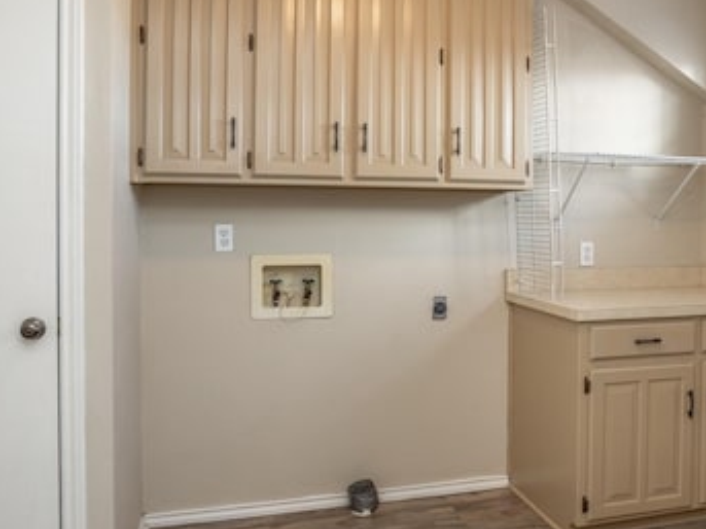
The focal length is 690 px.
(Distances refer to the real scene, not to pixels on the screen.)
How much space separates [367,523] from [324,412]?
1.62 feet

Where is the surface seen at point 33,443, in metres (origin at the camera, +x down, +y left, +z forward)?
(0.51, 0.91, 2.19)

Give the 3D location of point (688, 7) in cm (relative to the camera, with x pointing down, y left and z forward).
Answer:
(-127, -165, 316)

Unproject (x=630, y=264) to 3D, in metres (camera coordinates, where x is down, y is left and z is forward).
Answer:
(0.00, -1.40, 3.32)

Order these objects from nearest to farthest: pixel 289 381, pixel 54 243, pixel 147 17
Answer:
1. pixel 54 243
2. pixel 147 17
3. pixel 289 381

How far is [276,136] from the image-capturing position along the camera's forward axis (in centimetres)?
269

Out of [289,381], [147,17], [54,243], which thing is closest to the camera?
[54,243]

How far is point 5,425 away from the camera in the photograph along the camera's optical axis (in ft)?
7.13

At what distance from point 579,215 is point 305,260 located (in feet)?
4.39

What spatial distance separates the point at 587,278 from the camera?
3.25 m

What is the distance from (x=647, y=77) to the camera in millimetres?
3270

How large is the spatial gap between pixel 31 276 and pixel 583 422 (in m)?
1.95

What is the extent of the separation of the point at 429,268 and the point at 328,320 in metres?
0.51

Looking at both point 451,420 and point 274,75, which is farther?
point 451,420

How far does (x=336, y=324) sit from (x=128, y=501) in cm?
103

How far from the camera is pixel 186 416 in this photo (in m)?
3.01

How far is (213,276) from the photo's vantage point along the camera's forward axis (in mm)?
2990

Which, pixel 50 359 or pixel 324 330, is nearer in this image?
pixel 50 359

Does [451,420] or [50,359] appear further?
[451,420]

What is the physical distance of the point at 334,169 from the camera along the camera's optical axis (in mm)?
2737

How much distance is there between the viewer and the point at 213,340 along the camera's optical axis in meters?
3.01

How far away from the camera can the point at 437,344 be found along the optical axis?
3177 mm

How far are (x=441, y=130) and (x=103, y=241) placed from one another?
1.36m
